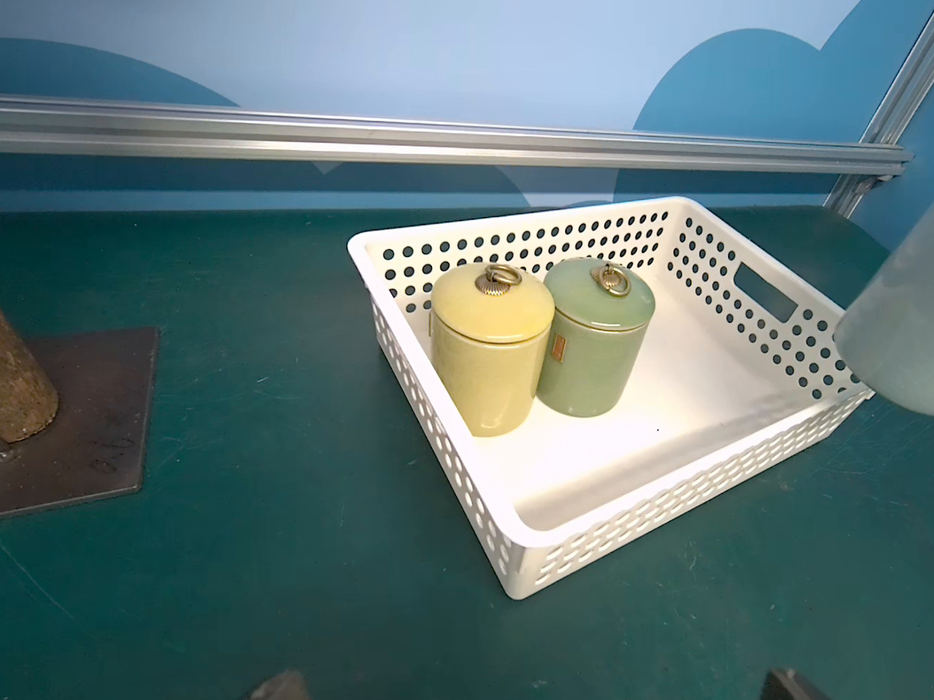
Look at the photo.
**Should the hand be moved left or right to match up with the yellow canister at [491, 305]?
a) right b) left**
b) left

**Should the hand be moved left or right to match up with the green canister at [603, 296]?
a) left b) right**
b) right

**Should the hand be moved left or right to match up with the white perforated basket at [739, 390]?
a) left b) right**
b) right

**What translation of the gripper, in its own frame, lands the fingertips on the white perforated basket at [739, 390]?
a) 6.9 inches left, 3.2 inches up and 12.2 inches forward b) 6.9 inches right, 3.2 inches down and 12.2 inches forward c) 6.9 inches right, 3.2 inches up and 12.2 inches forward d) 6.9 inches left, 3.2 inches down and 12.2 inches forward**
b) 6.9 inches right, 3.2 inches down and 12.2 inches forward

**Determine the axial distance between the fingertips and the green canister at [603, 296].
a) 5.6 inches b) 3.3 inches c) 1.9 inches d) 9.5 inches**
d) 9.5 inches

